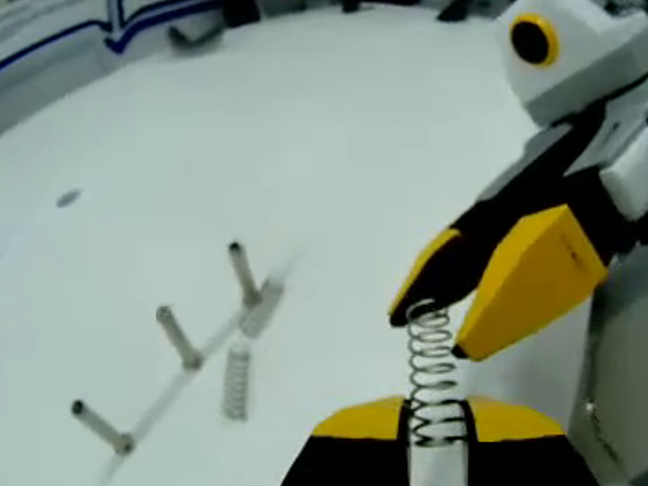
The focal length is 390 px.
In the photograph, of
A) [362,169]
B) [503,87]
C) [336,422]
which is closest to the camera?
[336,422]

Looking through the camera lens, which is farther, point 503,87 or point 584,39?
point 503,87

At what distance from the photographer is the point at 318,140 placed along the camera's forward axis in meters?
0.504

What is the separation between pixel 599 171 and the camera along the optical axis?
100 mm

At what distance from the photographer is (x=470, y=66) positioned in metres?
0.764

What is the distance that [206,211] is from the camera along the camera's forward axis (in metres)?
0.403

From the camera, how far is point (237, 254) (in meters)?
0.270

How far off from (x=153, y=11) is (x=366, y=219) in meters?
2.311

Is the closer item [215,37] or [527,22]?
[527,22]

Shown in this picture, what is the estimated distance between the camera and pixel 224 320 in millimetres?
297

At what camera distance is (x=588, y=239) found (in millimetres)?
103

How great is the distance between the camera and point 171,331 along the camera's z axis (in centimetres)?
23.6

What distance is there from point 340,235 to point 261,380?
15.7 centimetres

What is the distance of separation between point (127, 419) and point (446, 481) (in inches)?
8.46

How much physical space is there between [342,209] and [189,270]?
0.160 meters

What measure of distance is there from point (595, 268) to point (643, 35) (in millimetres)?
108

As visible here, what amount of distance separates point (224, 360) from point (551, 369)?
23.3cm

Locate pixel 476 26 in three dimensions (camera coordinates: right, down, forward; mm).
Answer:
(519, -798, 1187)

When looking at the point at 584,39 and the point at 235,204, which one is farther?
the point at 235,204

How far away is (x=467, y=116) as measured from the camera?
548mm

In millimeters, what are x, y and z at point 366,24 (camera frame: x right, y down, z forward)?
(107, -723, 1153)

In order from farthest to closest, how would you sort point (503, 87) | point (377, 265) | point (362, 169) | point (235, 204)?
point (503, 87), point (362, 169), point (235, 204), point (377, 265)

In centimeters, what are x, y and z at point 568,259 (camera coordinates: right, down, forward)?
(7.4, 0.6, 10.3)
